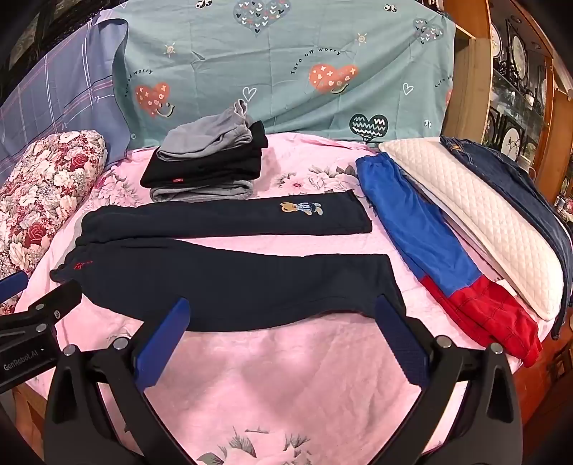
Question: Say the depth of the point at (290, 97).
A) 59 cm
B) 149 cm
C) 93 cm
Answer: A

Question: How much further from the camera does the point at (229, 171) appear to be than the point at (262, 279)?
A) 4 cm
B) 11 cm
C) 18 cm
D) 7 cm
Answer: B

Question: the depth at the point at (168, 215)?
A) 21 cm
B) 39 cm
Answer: B

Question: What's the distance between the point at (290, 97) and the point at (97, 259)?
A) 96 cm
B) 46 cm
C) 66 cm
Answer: C

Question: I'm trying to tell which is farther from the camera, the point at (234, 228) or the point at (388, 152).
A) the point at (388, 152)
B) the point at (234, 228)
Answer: A

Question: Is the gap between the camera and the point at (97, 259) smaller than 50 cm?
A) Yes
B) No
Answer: A

